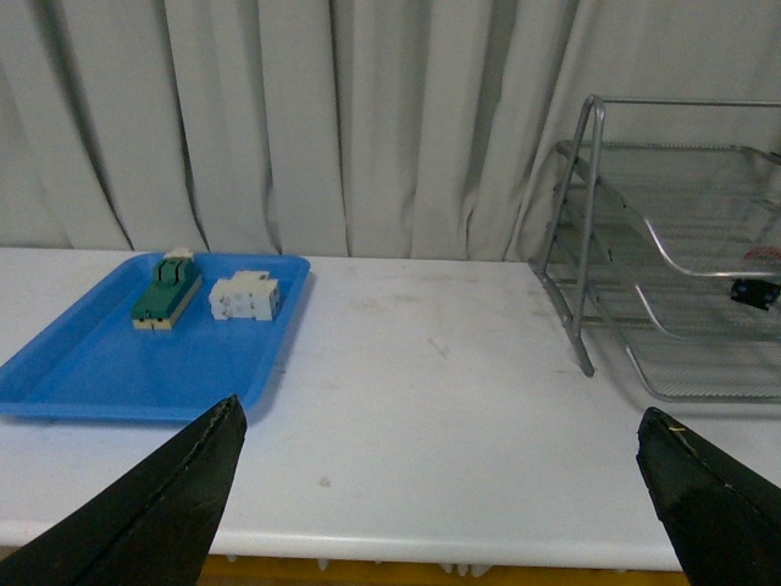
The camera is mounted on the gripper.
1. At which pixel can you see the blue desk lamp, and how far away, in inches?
I don't see a blue desk lamp.
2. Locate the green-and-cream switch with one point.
x=165, y=292
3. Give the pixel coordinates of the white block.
x=245, y=297
